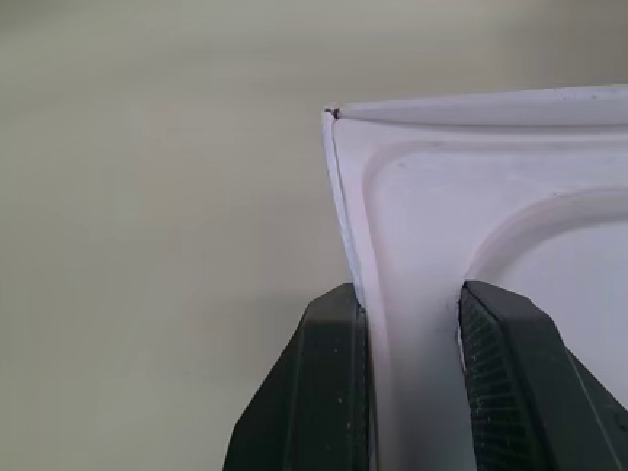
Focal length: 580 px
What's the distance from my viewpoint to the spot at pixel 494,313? about 7.5 centimeters
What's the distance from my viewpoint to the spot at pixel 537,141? about 11.3 centimeters
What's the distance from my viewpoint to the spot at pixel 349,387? about 6.7 centimeters
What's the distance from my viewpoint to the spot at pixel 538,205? about 10.7 centimeters
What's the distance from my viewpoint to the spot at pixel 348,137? about 11.2 centimeters
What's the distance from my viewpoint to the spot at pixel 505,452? about 6.6 centimeters
